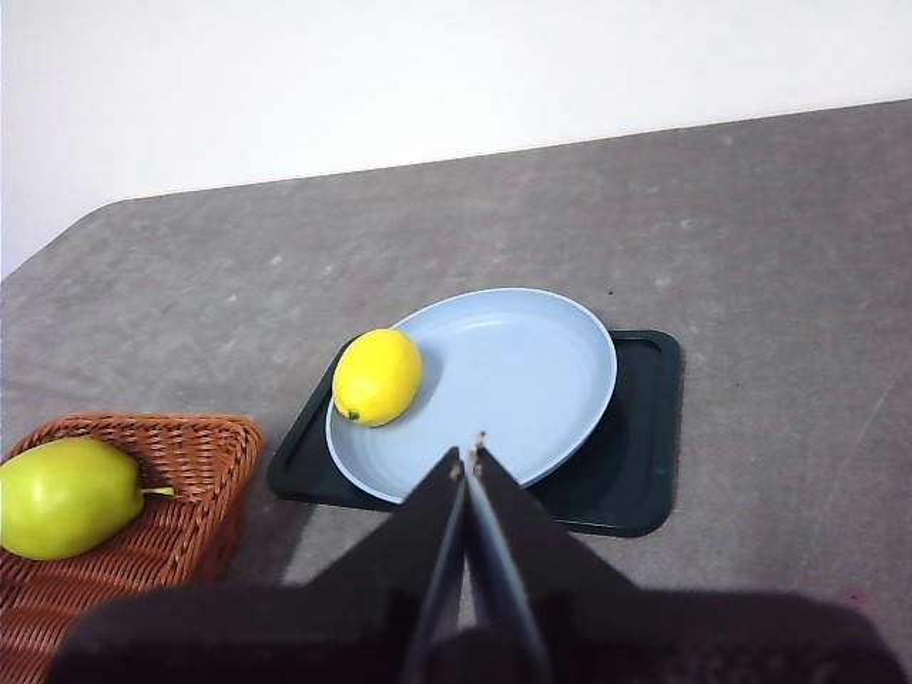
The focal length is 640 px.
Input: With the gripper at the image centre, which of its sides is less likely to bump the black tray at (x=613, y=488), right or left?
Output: left
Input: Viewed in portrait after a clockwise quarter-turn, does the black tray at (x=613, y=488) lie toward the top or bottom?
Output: bottom
